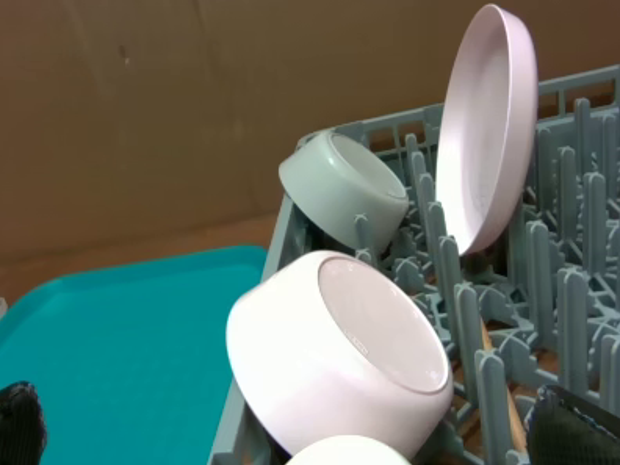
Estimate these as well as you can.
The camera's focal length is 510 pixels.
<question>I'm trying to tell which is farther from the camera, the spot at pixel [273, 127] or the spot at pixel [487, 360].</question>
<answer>The spot at pixel [273, 127]</answer>
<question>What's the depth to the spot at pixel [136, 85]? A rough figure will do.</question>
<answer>23 in</answer>
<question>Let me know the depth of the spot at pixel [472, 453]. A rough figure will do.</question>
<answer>11 in</answer>
